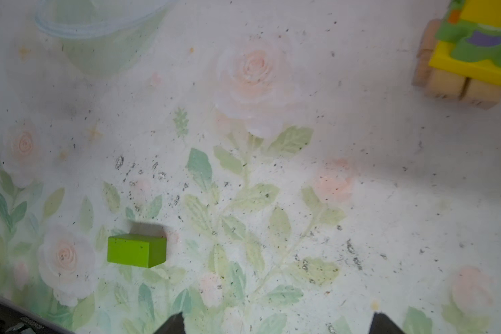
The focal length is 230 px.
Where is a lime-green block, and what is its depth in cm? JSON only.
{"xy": [141, 250], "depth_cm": 26.6}
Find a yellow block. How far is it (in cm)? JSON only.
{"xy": [482, 69], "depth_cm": 17.4}
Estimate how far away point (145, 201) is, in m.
0.299
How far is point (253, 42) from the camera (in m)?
0.261
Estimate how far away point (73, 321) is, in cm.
33.2
